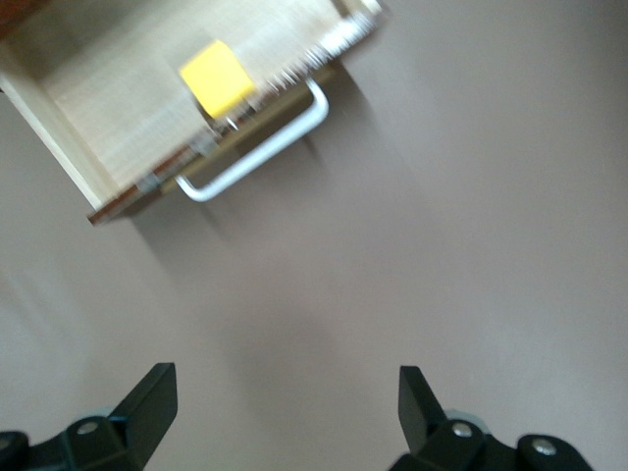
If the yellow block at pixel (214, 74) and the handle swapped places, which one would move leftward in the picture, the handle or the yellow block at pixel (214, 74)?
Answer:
The handle
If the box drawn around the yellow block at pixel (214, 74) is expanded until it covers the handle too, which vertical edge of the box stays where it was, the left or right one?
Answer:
Left
